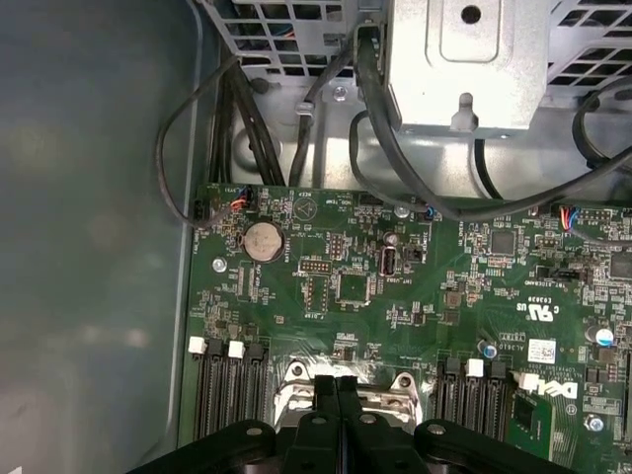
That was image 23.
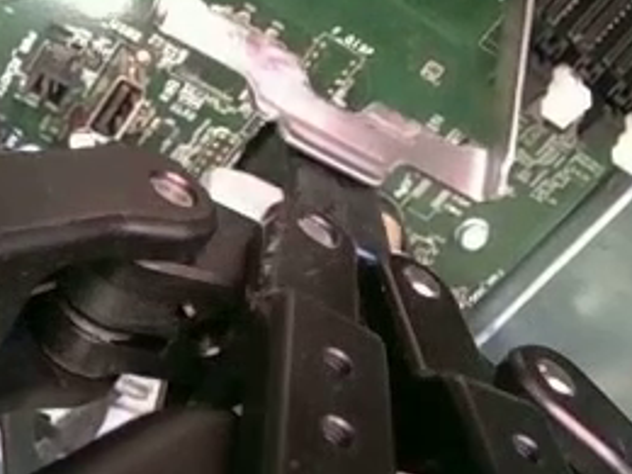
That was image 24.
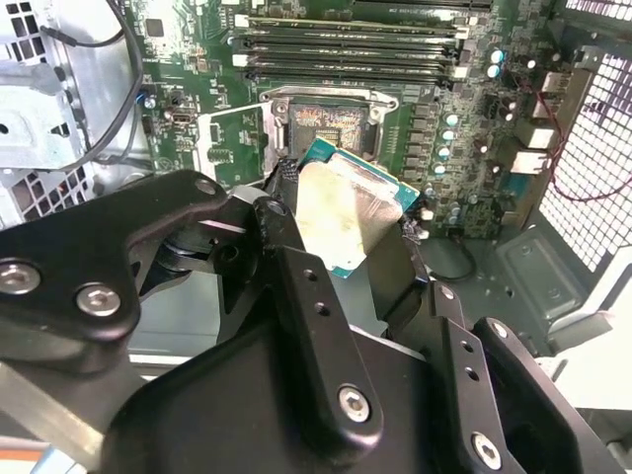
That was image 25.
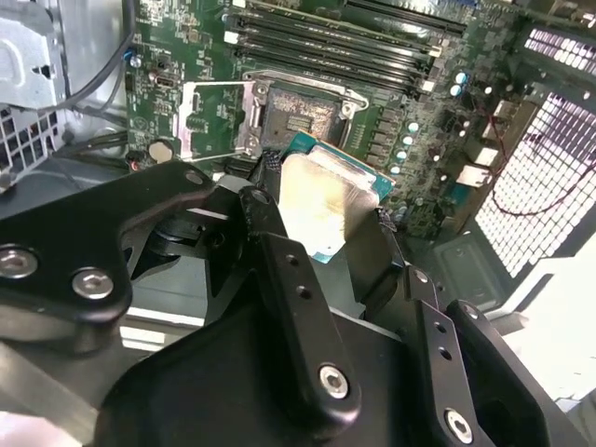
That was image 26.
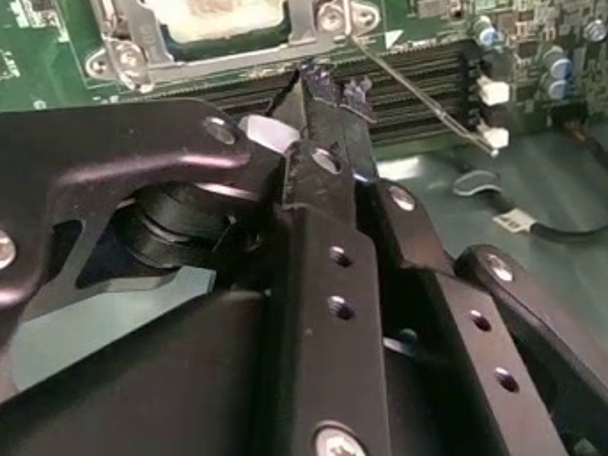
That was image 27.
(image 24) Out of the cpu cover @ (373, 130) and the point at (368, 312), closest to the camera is the point at (368, 312).
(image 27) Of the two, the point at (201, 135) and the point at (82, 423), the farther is the point at (201, 135).
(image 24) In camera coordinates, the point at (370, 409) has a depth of 90 millimetres.
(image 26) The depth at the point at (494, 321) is 248 millimetres.
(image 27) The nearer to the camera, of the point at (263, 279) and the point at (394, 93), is the point at (263, 279).
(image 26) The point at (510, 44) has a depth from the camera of 271 millimetres.
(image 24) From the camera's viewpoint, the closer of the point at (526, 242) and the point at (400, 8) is the point at (400, 8).
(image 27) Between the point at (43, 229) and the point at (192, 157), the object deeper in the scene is the point at (192, 157).
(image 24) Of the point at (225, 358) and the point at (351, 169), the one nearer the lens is the point at (225, 358).
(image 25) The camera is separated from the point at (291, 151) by 309 millimetres.
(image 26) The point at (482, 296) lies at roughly 262 millimetres from the camera.
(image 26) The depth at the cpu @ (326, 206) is 149 millimetres.
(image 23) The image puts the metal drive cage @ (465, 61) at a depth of 122 millimetres.
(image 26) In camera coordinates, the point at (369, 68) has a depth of 282 millimetres.
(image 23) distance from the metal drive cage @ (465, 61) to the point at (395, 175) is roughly 97 millimetres
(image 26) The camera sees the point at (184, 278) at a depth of 268 millimetres.
